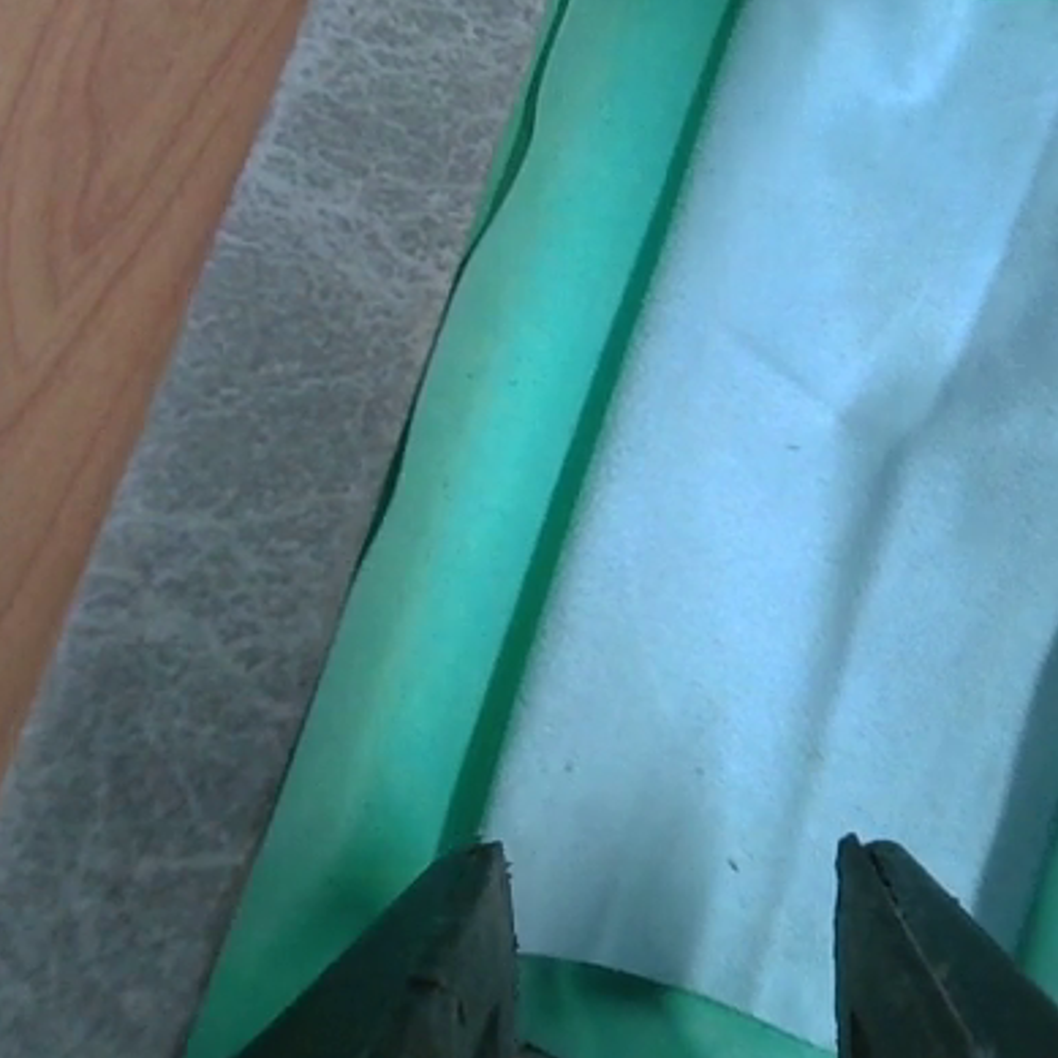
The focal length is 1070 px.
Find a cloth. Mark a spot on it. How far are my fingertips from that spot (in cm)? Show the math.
Where the fingertips would meet: at (672, 909), depth ≈ 9.5 cm
Cloth: at (904, 406), depth ≈ 13.4 cm
Forward = object depth − fingertip depth = 13.4 − 9.5 = 3.9 cm
Right of the fingertips ≈ 3.0 cm
Down from the fingertips ≈ -4.9 cm
Total distance = √(forward² + right² + down²) = √(3.9² + 3.0² + (-4.9)²) = 6.9 cm
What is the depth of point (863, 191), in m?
0.140
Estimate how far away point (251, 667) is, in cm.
6.1
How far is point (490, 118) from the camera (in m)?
0.070
